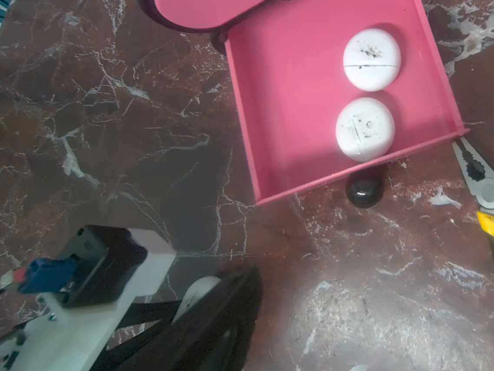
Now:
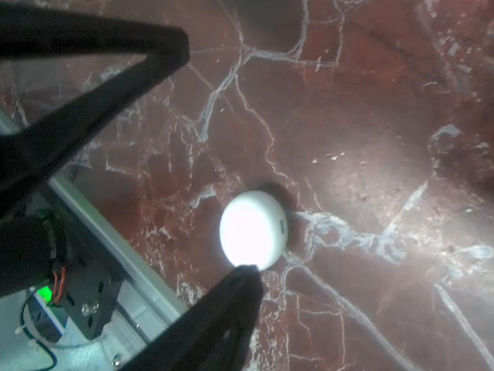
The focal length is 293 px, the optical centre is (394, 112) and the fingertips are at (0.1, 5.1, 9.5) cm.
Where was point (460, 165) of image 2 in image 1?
[333, 309]
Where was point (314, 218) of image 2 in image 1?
out of view
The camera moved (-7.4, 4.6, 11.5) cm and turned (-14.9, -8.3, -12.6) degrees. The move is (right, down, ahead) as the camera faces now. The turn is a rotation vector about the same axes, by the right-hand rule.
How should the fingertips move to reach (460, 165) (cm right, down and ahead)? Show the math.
Same point in image 1: (333, 309)
Lens distortion: small
Corrected for the turn = (333, 309) rotated by (14.9, 8.3, 12.6) degrees = (353, 199)
Parallax in x = 353 - 460 = -107 px
Pixels from centre = 353 - 394 = -41 px
Depth = (focal length * move right - pixels from centre * move ahead) / parallax = (293 * (-7.4) - (-41) * 11.5) / (-107) = (-2168.2 - (-471.5)) / (-107) = -1696.7 / (-107) = 15.9 cm
Right of the camera ≈ 3.6 cm
Down from the camera ≈ 2.7 cm
Offset = (right, down, depth) - fingertips = (3.6, 2.7, 15.9) - (0.1, 5.1, 9.5) = (3.5, -2.4, 6.4) cm
Between the fingers? no
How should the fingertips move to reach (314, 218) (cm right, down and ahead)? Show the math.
Same point in image 1: out of view, so can't triangulate
Depth ≈ 19.8 cm
Right of the camera ≈ -5.5 cm
Down from the camera ≈ 6.7 cm
Offset = (right, down, depth) - fingertips = (-5.5, 6.7, 19.8) - (0.1, 5.1, 9.5) = (-5.6, 1.6, 10.3) cm
Between the fingers? no
